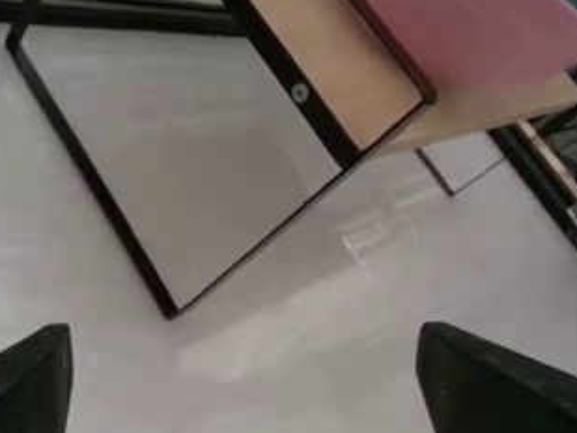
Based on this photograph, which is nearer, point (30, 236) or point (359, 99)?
point (359, 99)

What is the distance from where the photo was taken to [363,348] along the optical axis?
0.415 m

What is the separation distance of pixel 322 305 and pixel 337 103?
0.639 feet

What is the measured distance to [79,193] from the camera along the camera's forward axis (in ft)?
1.078

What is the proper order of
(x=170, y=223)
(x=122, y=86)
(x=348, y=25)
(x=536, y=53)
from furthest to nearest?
(x=122, y=86) > (x=170, y=223) > (x=536, y=53) > (x=348, y=25)

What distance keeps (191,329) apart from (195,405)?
4.4 cm

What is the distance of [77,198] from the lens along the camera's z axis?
0.326m

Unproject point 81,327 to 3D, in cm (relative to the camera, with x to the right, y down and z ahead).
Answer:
(-10.1, 5.4, 28.2)

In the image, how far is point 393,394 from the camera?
0.407m

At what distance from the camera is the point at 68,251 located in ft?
0.992

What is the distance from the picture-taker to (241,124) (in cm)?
46.9

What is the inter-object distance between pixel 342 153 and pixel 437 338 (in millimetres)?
150

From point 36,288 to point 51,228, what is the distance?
3.8cm

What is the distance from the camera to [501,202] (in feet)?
2.332

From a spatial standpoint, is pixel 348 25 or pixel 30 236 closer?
pixel 348 25

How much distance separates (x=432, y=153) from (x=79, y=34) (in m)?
0.397

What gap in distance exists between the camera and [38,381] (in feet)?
0.266

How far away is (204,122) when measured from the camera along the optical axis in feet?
1.443

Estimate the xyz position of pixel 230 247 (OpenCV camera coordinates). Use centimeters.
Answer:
(-3.8, 2.0, 38.4)

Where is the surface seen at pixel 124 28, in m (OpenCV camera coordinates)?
(-0.122, -0.138, 0.439)

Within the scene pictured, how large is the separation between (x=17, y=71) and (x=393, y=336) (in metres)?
0.308

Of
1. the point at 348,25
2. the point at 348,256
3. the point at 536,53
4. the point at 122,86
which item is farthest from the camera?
the point at 348,256

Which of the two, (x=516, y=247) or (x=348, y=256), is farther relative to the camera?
(x=516, y=247)
